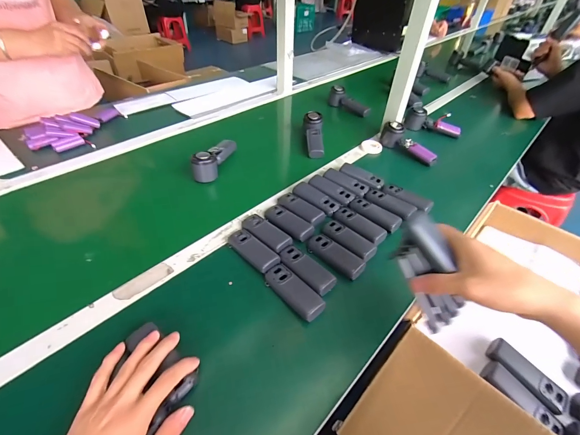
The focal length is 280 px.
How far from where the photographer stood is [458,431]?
36.7cm

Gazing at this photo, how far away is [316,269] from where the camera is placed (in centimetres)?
46.0

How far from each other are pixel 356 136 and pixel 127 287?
0.818 m

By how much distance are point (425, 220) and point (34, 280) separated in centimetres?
124.9

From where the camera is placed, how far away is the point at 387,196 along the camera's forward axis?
1.963ft

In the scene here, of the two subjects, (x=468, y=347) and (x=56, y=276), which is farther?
(x=56, y=276)

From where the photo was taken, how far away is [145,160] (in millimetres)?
1026

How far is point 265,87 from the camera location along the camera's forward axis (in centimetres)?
104.6

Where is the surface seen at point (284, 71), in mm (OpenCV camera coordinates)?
(-19, -510, 985)

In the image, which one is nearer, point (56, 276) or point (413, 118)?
point (413, 118)

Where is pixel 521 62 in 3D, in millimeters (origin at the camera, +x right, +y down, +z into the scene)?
(975, -654, 1189)

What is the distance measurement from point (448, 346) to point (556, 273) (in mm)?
305

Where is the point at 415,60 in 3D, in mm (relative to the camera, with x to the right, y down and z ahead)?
(303, -379, 680)

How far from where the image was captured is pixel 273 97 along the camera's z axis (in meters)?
1.039

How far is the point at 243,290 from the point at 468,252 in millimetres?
353

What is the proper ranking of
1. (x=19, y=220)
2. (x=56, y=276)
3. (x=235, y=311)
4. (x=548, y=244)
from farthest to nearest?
(x=56, y=276), (x=19, y=220), (x=548, y=244), (x=235, y=311)

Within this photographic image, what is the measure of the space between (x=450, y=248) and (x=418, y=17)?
1.899ft

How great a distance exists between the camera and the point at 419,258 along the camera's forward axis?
1.135ft

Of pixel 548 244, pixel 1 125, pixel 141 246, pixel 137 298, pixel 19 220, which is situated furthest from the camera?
pixel 141 246

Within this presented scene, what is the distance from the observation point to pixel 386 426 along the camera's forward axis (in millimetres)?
406

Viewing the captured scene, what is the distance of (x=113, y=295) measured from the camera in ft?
1.416

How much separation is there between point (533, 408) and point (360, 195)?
1.387 feet

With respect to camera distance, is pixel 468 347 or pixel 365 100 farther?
pixel 365 100
